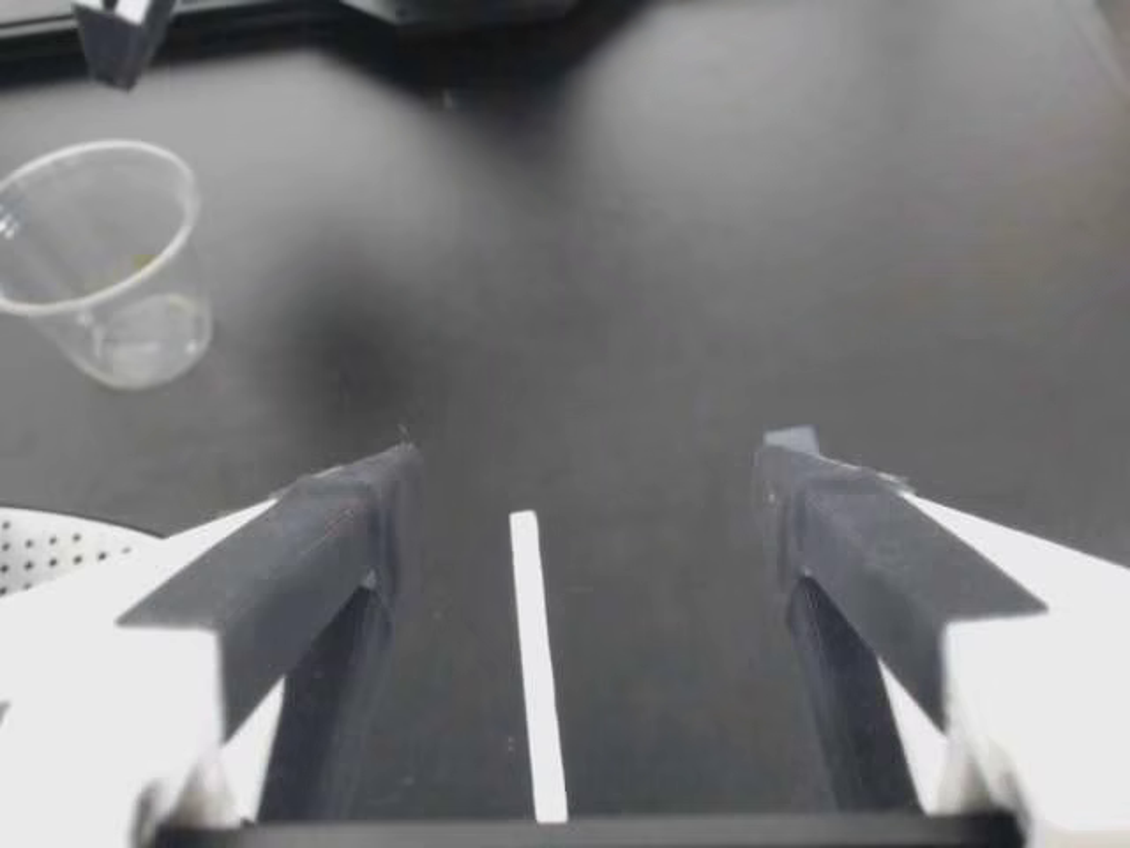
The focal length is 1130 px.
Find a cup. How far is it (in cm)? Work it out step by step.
Pixel: (99, 264)
Endpoints: (105, 142), (105, 384)
Size in the image = 384 - 142 = 242 px
Real size ~ 9.6 cm
Depth = focal length * real size / size in the image = 1130 * 9.6 / 242 = 44.8 cm
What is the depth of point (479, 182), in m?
0.512
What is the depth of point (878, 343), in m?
0.446
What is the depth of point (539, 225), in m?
0.494
